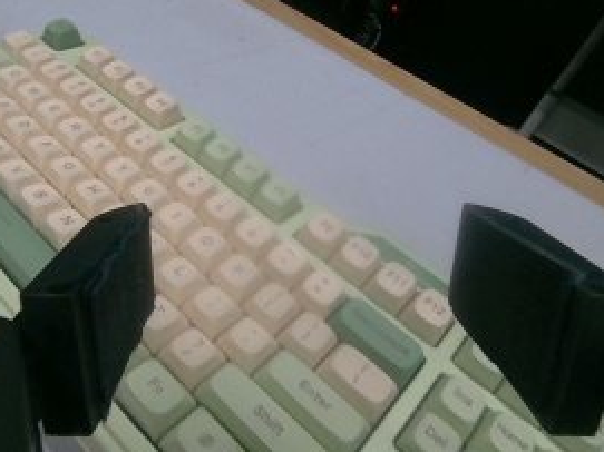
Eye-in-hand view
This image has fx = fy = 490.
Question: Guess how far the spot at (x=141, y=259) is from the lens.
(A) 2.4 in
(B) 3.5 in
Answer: B

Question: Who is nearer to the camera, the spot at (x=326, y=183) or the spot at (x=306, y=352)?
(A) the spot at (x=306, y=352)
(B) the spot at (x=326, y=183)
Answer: A

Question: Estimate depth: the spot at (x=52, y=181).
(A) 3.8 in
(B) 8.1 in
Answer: B

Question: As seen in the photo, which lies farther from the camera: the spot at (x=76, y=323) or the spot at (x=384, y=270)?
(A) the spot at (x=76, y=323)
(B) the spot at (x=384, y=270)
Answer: B

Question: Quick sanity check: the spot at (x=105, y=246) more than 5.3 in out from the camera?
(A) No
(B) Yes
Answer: A

